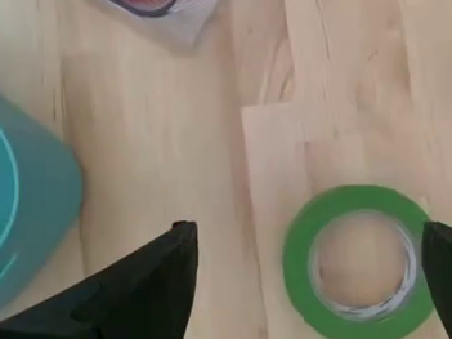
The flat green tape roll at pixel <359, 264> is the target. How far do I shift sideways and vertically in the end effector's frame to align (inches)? The alignment correction needed for the flat green tape roll at pixel <359, 264> in the tool frame is 2.2 inches right and 5.0 inches down.
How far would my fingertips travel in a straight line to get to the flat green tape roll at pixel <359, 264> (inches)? Measured at the fingertips, my distance to the flat green tape roll at pixel <359, 264> is 9.2 inches.
